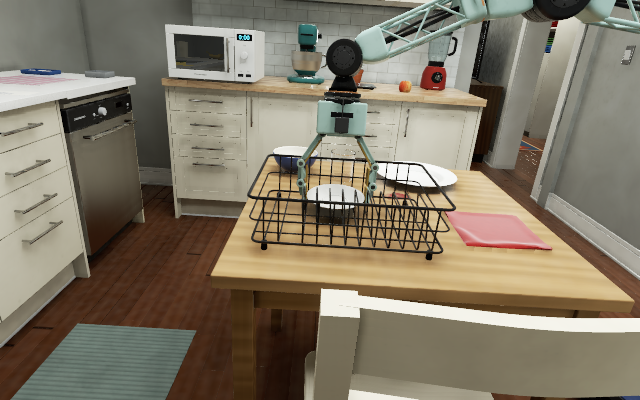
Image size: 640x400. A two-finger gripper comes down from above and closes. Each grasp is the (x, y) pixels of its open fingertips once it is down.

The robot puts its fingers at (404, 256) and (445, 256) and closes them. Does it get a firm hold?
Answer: Yes

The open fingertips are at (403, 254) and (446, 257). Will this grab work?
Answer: Yes

